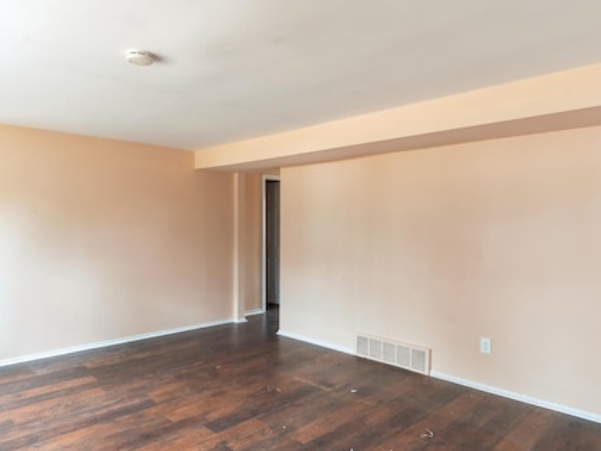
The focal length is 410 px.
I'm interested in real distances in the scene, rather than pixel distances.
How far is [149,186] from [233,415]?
280 cm

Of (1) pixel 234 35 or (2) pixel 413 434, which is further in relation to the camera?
(2) pixel 413 434

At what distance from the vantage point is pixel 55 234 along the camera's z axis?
3.89 meters

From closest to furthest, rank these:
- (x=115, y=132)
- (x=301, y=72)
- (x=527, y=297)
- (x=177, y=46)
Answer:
(x=177, y=46), (x=301, y=72), (x=527, y=297), (x=115, y=132)

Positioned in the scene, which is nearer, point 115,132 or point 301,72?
point 301,72

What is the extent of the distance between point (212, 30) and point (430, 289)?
2.79m

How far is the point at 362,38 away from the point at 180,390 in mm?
2785

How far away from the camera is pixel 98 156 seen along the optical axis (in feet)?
13.7

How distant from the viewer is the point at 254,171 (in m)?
5.57

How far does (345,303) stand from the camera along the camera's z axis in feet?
14.3

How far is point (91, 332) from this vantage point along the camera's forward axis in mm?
4144

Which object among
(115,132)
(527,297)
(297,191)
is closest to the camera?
(527,297)

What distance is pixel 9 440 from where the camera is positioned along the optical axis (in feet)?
7.69

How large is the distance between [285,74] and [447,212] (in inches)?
76.1

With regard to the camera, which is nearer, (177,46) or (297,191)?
(177,46)

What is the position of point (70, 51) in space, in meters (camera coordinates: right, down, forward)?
(-1.17, -0.88, 2.04)

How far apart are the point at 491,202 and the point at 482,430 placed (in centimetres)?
167

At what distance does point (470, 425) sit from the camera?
2.79 meters

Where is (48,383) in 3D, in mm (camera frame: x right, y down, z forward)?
(-2081, 1301, 3224)

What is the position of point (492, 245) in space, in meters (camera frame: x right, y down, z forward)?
(1.50, 0.17, 3.38)

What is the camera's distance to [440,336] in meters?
3.64

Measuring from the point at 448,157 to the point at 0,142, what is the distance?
394 cm

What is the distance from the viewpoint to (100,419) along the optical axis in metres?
2.66
